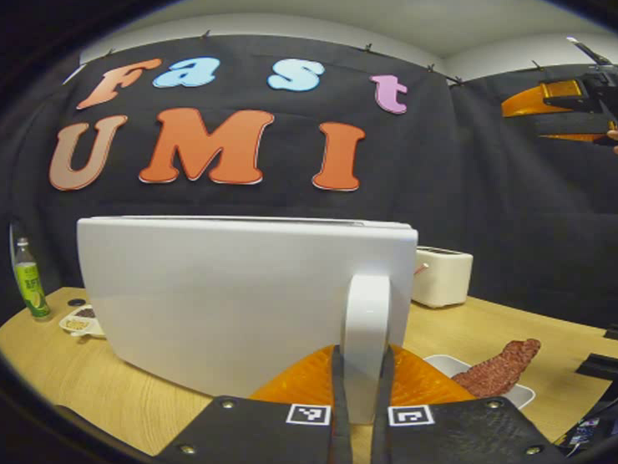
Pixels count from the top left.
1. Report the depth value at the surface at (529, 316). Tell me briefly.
Roughly 44.4 centimeters.
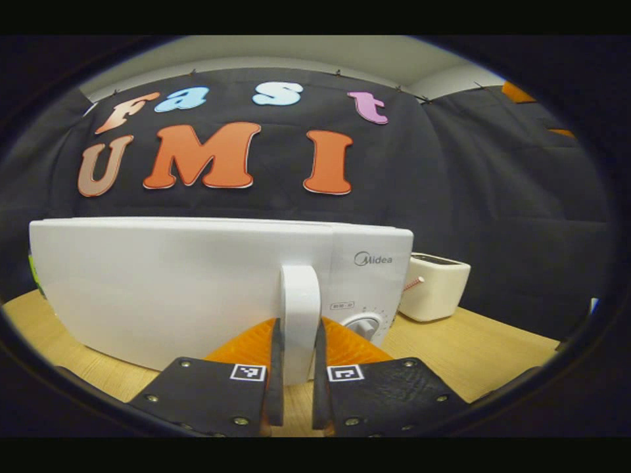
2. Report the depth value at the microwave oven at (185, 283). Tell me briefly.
Roughly 11.3 centimeters.
